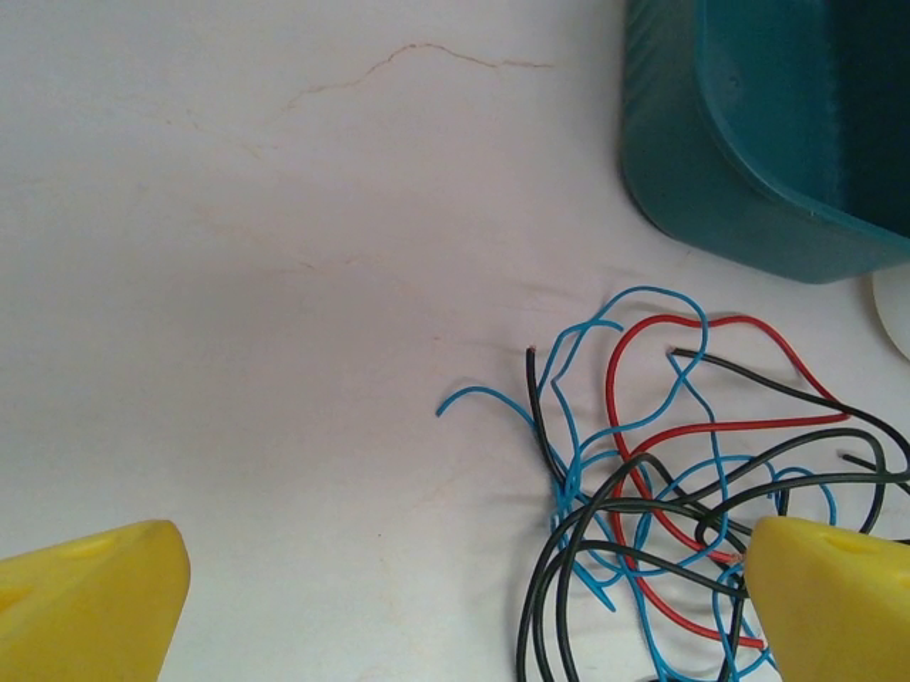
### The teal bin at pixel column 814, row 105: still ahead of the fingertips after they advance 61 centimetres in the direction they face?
no

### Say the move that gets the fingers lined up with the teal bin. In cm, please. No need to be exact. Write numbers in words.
twenty centimetres right / six centimetres up

